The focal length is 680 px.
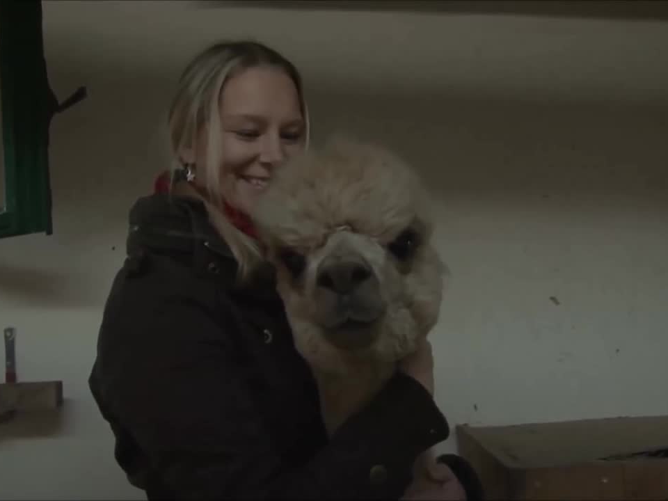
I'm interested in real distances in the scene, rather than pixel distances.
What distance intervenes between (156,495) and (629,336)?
126 cm

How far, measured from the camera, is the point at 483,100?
1.65 metres

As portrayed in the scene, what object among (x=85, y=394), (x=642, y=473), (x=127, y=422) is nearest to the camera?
(x=127, y=422)

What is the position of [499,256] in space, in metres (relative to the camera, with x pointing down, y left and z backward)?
(0.01, -0.39, -1.63)

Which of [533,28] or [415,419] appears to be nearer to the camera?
[415,419]

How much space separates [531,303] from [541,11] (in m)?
0.71

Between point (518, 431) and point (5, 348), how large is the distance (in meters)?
1.14

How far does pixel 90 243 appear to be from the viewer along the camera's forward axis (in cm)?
151

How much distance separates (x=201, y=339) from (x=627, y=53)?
4.69 feet

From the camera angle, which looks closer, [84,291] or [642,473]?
[642,473]

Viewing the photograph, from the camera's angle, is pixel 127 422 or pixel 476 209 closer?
pixel 127 422

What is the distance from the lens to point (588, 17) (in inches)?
67.2

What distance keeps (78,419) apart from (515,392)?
39.4 inches

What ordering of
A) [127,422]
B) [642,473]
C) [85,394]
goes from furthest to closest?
[85,394]
[642,473]
[127,422]

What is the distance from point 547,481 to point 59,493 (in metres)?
1.04

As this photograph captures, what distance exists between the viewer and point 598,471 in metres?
1.07

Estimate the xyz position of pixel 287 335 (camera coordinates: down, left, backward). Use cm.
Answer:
(11, 6, -85)

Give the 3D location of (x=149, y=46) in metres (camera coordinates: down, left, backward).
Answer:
(-0.47, 0.43, -1.56)

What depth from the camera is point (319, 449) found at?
2.79ft

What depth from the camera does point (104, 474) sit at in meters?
1.49

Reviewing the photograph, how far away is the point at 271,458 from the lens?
74 cm

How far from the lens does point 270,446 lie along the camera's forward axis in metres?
0.75

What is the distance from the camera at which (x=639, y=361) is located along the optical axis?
1.68m
